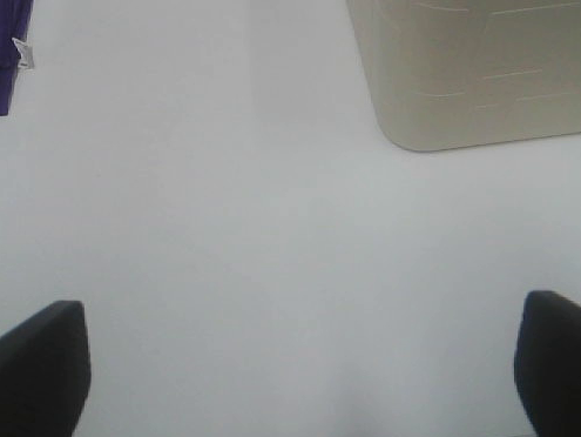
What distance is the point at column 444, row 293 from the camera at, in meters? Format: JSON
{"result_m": 0.36}
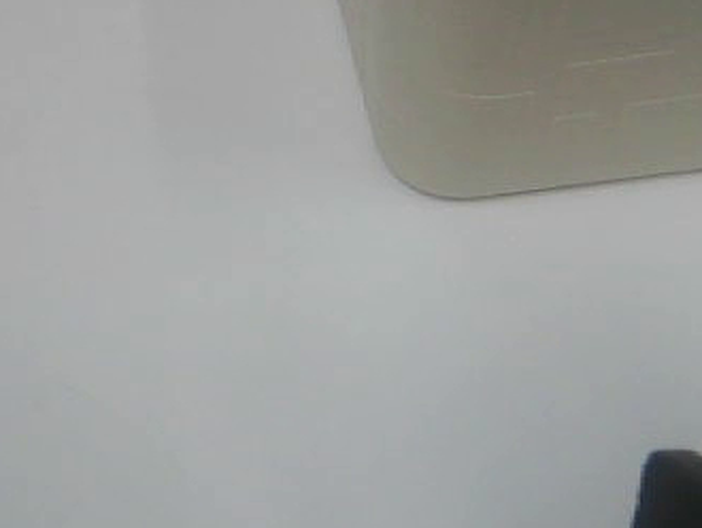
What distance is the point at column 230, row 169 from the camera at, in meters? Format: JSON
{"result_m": 0.43}
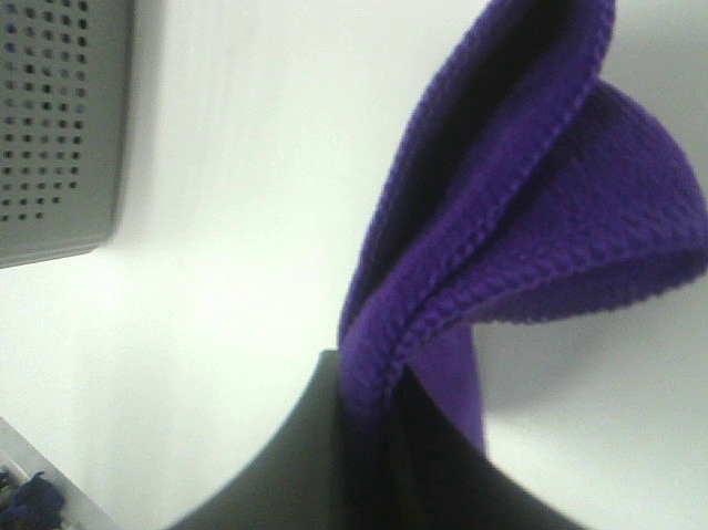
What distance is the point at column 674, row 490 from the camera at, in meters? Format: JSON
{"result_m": 0.22}
